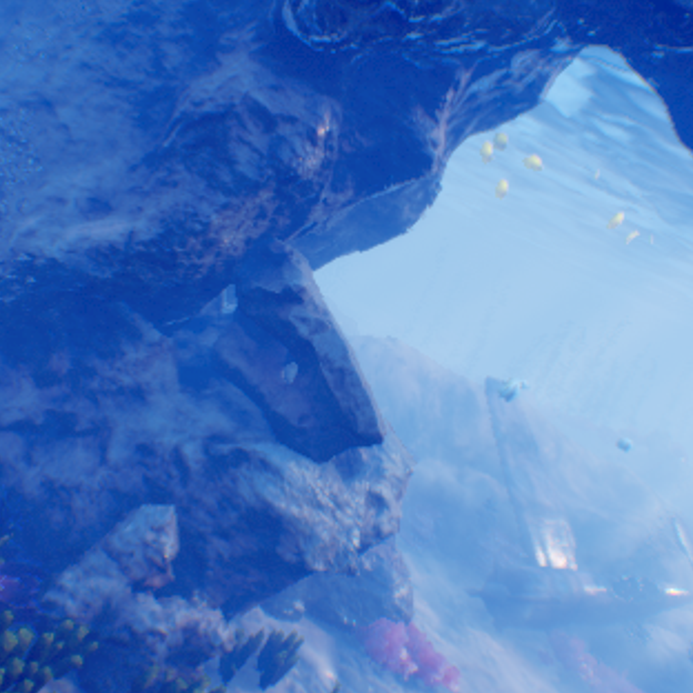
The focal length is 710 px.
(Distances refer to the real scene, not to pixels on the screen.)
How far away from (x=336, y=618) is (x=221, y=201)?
740 cm

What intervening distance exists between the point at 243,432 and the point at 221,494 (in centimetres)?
101

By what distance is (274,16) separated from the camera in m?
8.97

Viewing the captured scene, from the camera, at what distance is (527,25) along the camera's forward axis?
8.55m

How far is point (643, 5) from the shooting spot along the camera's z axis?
26.0ft

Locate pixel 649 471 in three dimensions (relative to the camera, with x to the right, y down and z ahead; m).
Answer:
(15.97, 6.47, 37.80)

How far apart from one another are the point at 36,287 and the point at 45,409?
1707mm

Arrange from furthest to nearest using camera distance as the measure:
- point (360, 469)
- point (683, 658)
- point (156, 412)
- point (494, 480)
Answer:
point (494, 480) → point (683, 658) → point (360, 469) → point (156, 412)

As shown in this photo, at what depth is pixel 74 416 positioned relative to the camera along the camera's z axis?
9.94 meters

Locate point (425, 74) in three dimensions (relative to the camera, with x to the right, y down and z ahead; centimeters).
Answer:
(112, -389, 982)

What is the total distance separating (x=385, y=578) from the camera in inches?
513

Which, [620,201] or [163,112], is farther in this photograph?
[620,201]

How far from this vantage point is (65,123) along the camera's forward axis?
1068cm

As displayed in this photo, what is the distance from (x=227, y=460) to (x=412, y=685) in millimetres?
5468

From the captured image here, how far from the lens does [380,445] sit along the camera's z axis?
466 inches

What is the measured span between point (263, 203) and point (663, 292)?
56930 mm

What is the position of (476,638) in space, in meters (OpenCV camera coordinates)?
(2.87, 6.37, 16.15)

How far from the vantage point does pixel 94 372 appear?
10.1 m

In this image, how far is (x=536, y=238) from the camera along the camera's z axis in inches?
2586

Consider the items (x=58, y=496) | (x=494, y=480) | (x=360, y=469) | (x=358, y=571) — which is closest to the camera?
(x=58, y=496)

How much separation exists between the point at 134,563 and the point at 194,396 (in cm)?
277

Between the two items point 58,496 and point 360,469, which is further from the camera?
point 360,469

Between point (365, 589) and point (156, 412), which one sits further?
point (365, 589)
